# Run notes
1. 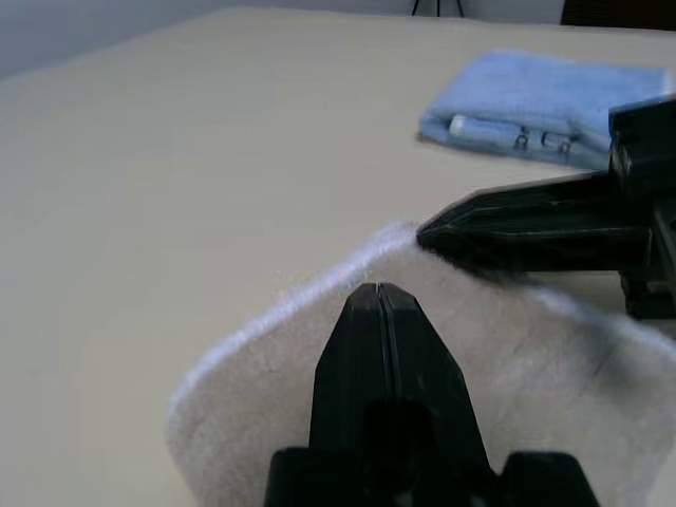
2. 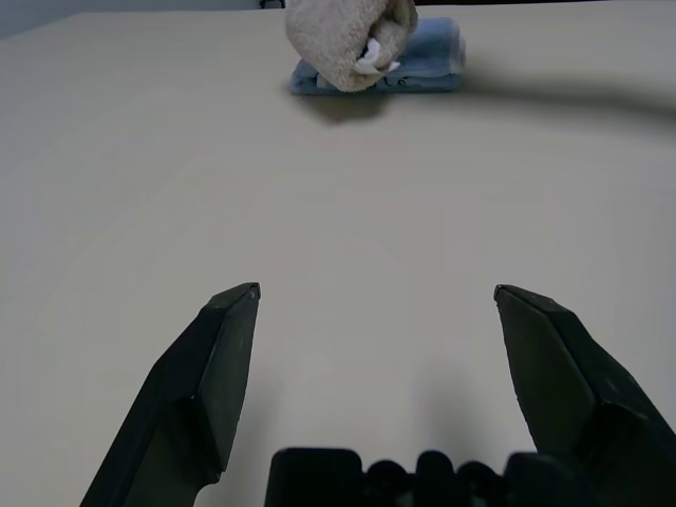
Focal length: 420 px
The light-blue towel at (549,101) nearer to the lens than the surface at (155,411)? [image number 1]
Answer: nope
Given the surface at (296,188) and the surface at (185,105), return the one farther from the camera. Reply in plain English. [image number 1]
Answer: For the surface at (296,188) versus the surface at (185,105), the deeper object is the surface at (185,105).
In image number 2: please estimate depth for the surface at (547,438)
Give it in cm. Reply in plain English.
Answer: Seen from the camera, the surface at (547,438) lies at a depth of 8.5 centimeters.
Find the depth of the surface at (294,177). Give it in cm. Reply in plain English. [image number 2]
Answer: The surface at (294,177) has a depth from the camera of 33.7 centimeters.
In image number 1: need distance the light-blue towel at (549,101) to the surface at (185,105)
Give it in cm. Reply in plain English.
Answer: The estimated distance from the surface at (185,105) to the light-blue towel at (549,101) is 37.6 centimeters.
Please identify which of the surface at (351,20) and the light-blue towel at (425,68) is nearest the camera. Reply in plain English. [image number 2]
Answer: Between the surface at (351,20) and the light-blue towel at (425,68), the one that comes first in depth is the surface at (351,20).
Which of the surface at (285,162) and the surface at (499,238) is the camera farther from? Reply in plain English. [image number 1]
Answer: Comparing how far the surface at (285,162) and the surface at (499,238) are from the camera, the farther is the surface at (285,162).
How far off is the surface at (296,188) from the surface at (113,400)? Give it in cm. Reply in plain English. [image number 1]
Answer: Between the surface at (113,400) and the surface at (296,188), the distance is 18.4 centimeters.
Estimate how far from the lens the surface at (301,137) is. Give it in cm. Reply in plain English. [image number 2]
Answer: The depth of the surface at (301,137) is 39.0 centimeters.
